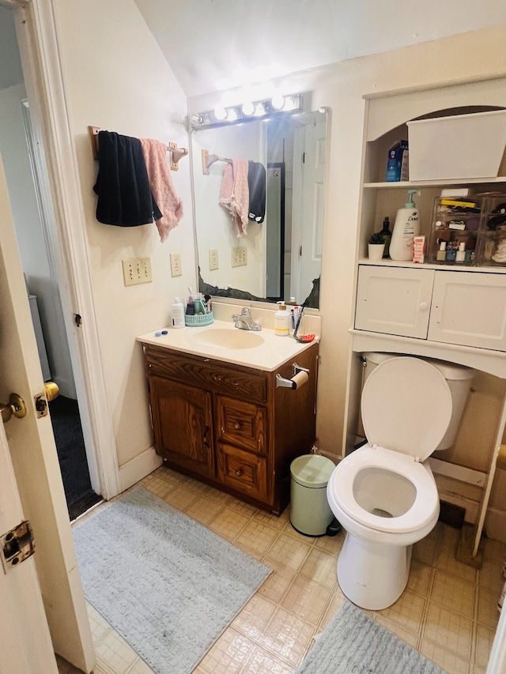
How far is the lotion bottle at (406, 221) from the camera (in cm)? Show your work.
Opposite edges: (414, 189), (399, 261)
Real size: about 28.6 cm
Apparent size = sqrt((414 - 399)^2 + (261 - 189)^2) = 74 px
Focal length: about 390 px
Distance from the camera = focal length * real size / apparent size = 390 * 28.6 / 74 = 150.7 cm
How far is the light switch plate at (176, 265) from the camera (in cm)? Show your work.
Opposite edges: (175, 253), (176, 277)
Real size: about 13.1 cm
Apparent size = sqrt((176 - 175)^2 + (277 - 253)^2) = 24 px
Distance from the camera = focal length * real size / apparent size = 390 * 13.1 / 24 = 212.9 cm
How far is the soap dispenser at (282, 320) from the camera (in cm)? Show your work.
Opposite edges: (282, 301), (282, 336)
Real size: about 17.4 cm
Apparent size = 336 - 301 = 35 px
Distance from the camera = focal length * real size / apparent size = 390 * 17.4 / 35 = 193.9 cm
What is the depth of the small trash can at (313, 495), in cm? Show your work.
Opposite edges: (312, 454), (311, 537)
Real size: about 36.8 cm
Apparent size = sqrt((312 - 311)^2 + (537 - 454)^2) = 83 px
Distance from the camera = focal length * real size / apparent size = 390 * 36.8 / 83 = 172.9 cm
